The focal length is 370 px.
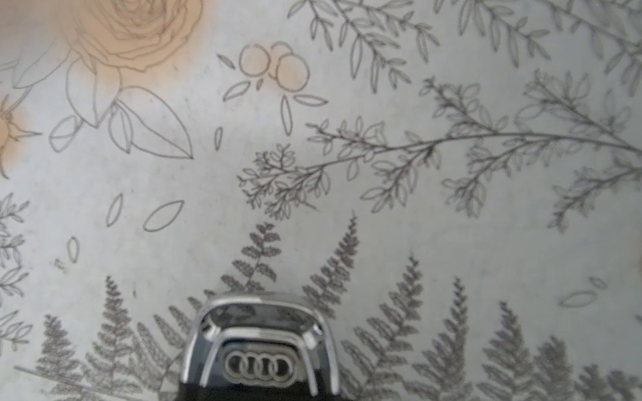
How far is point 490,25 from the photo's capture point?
0.107m

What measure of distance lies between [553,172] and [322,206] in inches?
2.35

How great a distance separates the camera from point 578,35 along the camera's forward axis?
0.110 m

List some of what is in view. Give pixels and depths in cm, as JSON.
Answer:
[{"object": "car key", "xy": [256, 365], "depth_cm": 8.4}]

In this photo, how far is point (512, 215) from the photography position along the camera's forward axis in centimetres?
10.6

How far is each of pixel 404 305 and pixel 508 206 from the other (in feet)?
0.118

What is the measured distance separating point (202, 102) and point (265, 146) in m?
0.020

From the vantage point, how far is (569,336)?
0.107 m

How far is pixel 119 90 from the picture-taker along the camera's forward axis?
94 mm

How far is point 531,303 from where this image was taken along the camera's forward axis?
10.6cm

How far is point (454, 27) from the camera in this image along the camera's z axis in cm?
10.6

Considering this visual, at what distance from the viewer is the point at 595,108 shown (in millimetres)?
110

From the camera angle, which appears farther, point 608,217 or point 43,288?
point 608,217

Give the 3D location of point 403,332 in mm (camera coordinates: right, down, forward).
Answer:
(20, 32, 102)

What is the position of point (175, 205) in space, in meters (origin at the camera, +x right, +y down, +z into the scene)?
(-0.040, 0.001, 0.095)

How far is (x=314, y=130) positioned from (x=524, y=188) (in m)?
0.056

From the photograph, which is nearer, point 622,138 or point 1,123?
point 1,123
